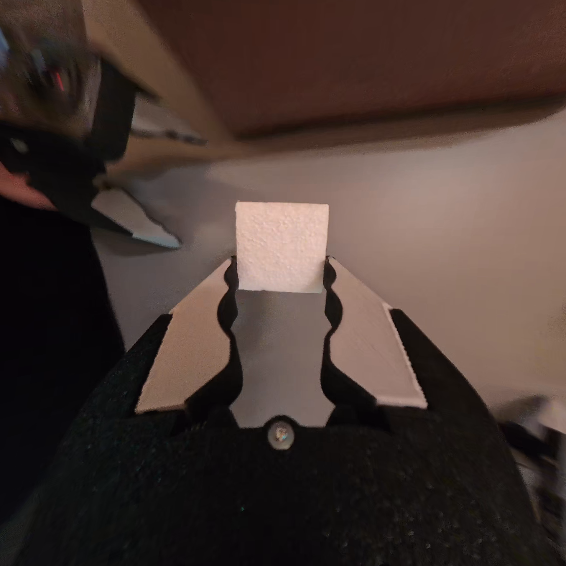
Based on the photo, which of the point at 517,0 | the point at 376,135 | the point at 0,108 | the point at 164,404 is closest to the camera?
the point at 164,404

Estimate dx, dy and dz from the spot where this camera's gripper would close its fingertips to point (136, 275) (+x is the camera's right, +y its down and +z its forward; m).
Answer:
(-0.182, 0.004, 0.142)

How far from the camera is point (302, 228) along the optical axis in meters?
0.131

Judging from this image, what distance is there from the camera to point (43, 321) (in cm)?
23.8

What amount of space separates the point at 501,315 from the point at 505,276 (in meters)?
0.043

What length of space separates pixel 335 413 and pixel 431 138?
0.949ft

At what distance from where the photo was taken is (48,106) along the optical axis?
0.321 feet

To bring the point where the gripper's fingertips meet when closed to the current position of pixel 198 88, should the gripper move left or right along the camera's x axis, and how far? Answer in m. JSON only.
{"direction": "left", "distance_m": 0.073}

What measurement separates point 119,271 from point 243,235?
0.245 metres

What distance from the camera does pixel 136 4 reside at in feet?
0.451

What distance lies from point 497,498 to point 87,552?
2.86 inches

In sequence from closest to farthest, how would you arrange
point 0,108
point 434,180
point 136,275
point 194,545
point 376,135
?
point 194,545
point 0,108
point 434,180
point 376,135
point 136,275

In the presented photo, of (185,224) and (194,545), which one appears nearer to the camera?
(194,545)

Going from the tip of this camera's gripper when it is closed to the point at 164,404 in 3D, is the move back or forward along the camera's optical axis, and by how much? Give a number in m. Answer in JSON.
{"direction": "back", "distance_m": 0.091}

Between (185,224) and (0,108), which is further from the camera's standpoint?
(185,224)

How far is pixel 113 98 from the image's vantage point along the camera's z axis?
107 mm

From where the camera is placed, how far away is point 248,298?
0.928 ft

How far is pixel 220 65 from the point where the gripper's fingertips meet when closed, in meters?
0.159

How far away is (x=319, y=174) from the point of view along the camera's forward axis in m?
0.256

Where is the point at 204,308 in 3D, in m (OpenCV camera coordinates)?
(-0.031, 0.010, 0.094)

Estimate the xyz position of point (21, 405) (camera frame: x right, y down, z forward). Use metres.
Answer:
(-0.239, 0.112, 0.217)

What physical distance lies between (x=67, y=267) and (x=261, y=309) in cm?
22.3

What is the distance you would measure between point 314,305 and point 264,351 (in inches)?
3.26

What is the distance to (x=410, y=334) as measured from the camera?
8.3 centimetres

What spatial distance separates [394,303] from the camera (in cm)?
26.5

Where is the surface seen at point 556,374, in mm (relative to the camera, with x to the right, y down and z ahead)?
(294, 99, 255)
